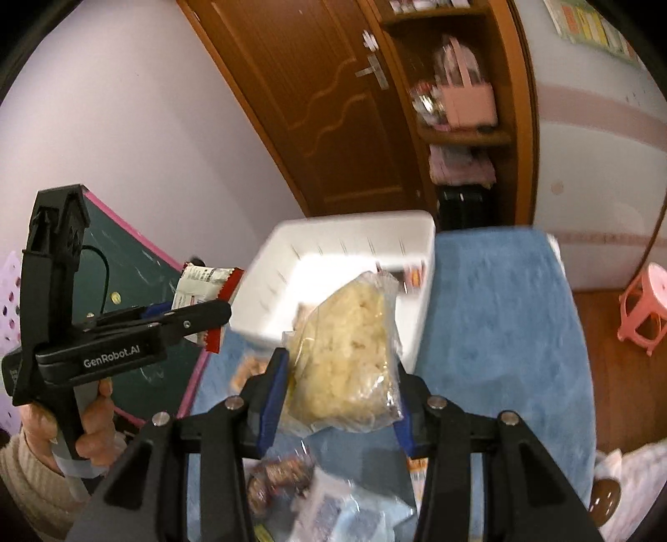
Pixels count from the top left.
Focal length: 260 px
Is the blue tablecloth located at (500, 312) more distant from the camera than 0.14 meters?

yes

